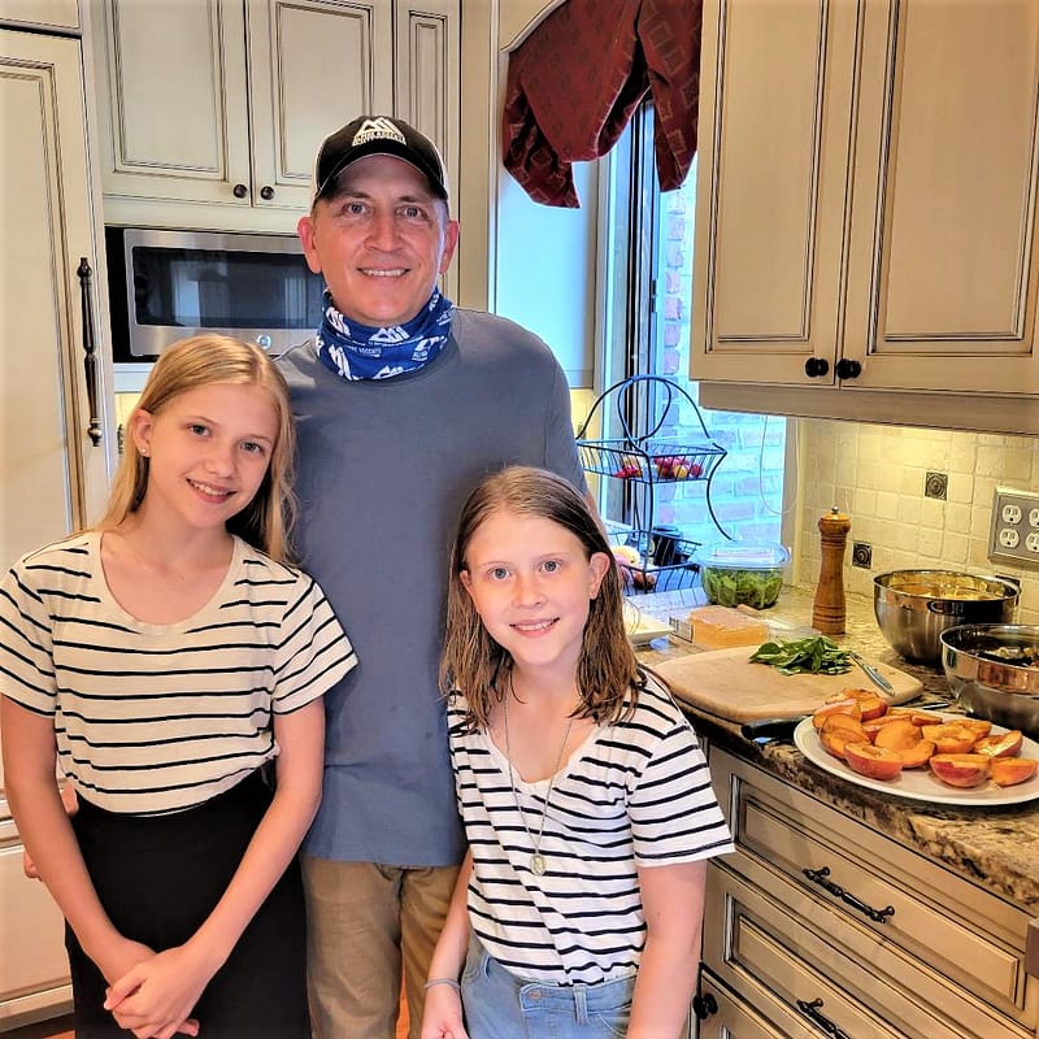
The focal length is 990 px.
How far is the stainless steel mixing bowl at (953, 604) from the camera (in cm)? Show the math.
Opposite edges: (873, 609), (1017, 609)
True size: about 24.1 cm
Size in pixels = 1017 - 873 = 144 px
Depth = focal length * true size / size in pixels = 990 * 24.1 / 144 = 165.7 cm
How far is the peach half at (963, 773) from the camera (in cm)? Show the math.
Opposite edges: (930, 770), (990, 770)
True size: about 7.3 cm
Size in pixels = 990 - 930 = 60 px
Depth = focal length * true size / size in pixels = 990 * 7.3 / 60 = 120.5 cm
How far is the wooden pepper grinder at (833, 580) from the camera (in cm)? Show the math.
Opposite edges: (833, 507), (828, 636)
True size: about 24.2 cm
Size in pixels = sqrt((833 - 828)^2 + (636 - 507)^2) = 129 px
Depth = focal length * true size / size in pixels = 990 * 24.2 / 129 = 185.7 cm
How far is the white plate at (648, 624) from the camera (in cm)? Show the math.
Opposite edges: (623, 603), (672, 631)
True size: about 10.6 cm
Size in pixels = sqrt((672 - 623)^2 + (631 - 603)^2) = 56 px
Depth = focal length * true size / size in pixels = 990 * 10.6 / 56 = 187.4 cm
